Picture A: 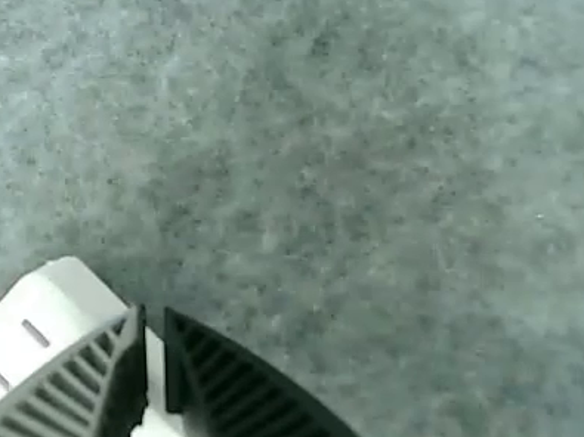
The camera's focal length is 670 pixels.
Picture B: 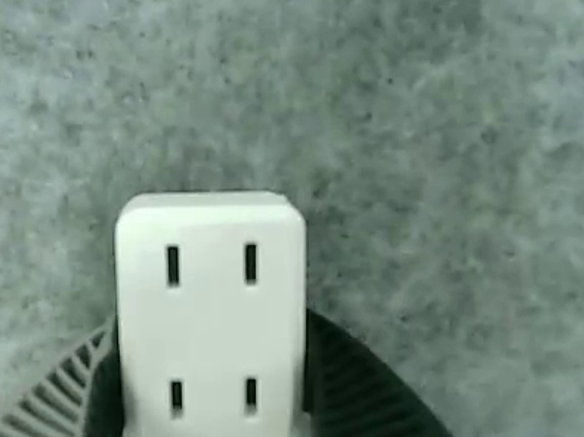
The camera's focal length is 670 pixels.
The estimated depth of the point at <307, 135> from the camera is 4.1 inches.
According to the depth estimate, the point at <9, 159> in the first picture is 5.3 inches from the camera.
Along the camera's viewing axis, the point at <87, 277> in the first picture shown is 5.2 inches out.
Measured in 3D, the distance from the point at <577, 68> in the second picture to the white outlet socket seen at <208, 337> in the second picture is 2.9 inches.
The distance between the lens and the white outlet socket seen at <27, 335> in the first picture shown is 4.9 inches.
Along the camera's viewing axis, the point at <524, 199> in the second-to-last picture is 5.3 inches out.
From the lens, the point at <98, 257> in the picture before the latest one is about 5.4 inches away.
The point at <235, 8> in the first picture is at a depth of 5.2 inches.
